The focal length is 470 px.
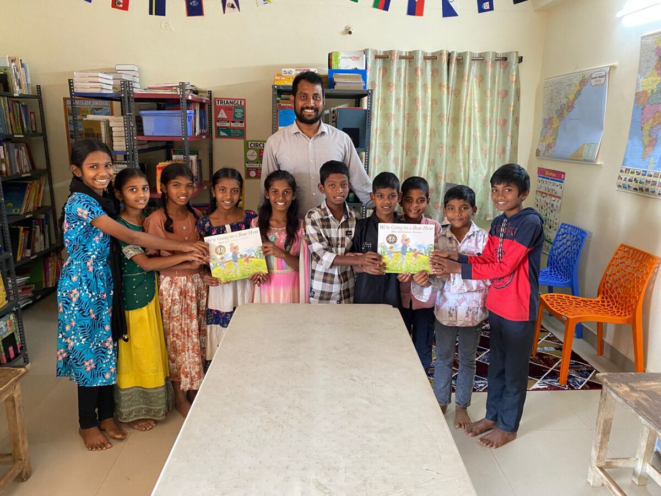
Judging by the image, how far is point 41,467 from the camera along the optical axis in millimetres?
2119

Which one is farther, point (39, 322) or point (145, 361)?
point (39, 322)

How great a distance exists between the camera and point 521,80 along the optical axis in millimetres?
4273

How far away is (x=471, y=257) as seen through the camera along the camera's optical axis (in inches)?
83.9

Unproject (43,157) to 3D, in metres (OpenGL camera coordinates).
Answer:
(-2.63, 0.82, -4.34)

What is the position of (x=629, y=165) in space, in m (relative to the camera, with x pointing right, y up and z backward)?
(1.91, 0.53, -3.04)

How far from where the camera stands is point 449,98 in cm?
418

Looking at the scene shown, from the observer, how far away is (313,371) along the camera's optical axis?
1.44 m

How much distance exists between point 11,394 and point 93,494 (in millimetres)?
526

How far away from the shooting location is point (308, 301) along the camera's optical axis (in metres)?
2.33

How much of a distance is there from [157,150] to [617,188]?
3.65 metres

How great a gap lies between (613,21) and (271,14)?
103 inches

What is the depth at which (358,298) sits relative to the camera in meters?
2.23

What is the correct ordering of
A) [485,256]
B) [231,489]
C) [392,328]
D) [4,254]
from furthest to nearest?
[4,254] → [485,256] → [392,328] → [231,489]

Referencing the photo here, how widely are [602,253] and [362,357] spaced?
2608 mm

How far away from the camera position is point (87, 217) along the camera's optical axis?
2002 millimetres

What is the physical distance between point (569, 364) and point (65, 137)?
4.51 m

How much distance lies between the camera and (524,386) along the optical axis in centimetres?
218

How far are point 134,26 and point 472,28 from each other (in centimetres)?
291

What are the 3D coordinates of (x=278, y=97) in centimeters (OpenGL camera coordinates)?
(-42, 121, -381)

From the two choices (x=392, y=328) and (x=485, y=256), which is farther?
(x=485, y=256)

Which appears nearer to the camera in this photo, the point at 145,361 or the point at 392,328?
the point at 392,328

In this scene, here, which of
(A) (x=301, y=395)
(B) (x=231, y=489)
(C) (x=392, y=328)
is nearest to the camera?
(B) (x=231, y=489)
